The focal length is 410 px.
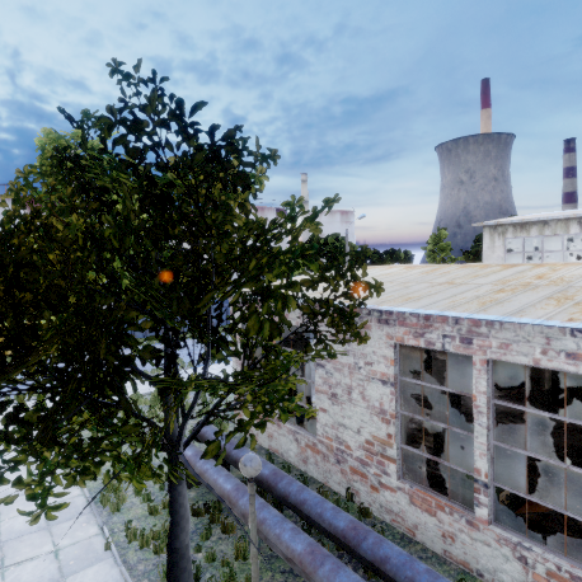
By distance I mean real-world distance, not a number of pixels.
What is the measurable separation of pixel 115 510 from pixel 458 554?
7.86m

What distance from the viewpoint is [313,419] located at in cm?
1458

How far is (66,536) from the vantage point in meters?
9.05

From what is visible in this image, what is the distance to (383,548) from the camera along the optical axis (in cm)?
716

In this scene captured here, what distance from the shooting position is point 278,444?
12960 mm

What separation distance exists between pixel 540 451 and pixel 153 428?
12829 millimetres

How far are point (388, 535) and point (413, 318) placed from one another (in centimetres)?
489

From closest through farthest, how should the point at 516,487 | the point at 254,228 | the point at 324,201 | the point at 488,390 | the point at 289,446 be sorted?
the point at 324,201, the point at 254,228, the point at 488,390, the point at 516,487, the point at 289,446

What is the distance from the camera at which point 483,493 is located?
8054 mm

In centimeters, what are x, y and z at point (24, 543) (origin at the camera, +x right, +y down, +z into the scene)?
(-605, 572, 875)

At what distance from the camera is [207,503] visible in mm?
10039

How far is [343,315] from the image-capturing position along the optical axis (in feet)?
23.5

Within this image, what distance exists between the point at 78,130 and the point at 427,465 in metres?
14.9

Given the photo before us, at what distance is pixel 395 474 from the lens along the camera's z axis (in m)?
9.56

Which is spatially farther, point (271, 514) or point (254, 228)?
point (271, 514)

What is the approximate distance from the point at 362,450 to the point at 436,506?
1965mm

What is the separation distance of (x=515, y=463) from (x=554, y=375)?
28.1 feet

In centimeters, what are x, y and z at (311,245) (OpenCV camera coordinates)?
(18, -43, 386)

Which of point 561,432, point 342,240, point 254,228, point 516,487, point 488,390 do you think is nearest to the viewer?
point 254,228

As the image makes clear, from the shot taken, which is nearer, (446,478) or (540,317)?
(540,317)

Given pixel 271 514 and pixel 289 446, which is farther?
pixel 289 446

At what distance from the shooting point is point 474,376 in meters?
7.98

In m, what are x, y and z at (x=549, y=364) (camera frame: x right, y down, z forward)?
(4.09, 1.16, 7.03)
